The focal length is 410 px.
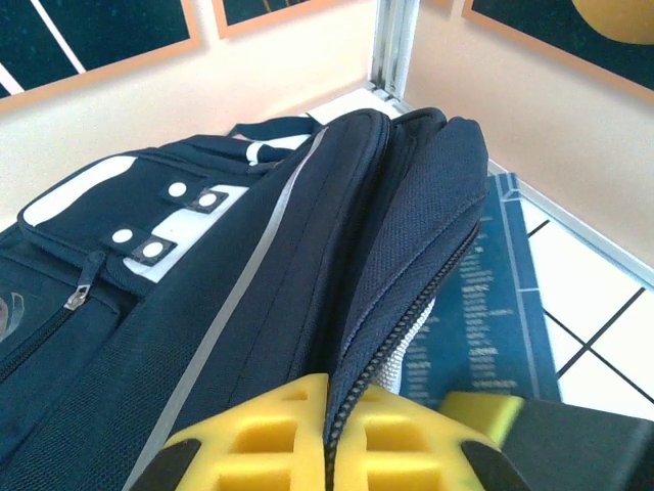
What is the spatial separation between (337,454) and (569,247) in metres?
0.40

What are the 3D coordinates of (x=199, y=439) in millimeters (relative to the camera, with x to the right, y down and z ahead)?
(-20, 31, 64)

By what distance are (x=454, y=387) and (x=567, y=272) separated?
268mm

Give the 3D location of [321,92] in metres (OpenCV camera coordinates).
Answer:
(-0.005, -0.215, 0.559)

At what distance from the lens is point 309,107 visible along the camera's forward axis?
541 millimetres

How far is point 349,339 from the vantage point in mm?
80

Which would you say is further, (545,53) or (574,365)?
(545,53)

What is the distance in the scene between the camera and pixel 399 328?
8.0cm

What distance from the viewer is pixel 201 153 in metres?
0.37

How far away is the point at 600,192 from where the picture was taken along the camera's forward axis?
0.42m

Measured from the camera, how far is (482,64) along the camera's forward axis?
0.48m

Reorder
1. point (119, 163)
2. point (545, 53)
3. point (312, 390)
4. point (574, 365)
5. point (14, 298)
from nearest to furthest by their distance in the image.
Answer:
point (312, 390) < point (14, 298) < point (574, 365) < point (119, 163) < point (545, 53)

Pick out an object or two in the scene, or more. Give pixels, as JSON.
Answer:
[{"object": "backpack", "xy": [204, 307]}]

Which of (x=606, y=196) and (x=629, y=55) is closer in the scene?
(x=629, y=55)

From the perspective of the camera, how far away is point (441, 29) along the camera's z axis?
19.80 inches

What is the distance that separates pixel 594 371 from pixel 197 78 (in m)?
0.47

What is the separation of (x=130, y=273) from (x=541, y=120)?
44.3 centimetres

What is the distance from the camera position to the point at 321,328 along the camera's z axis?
123 millimetres
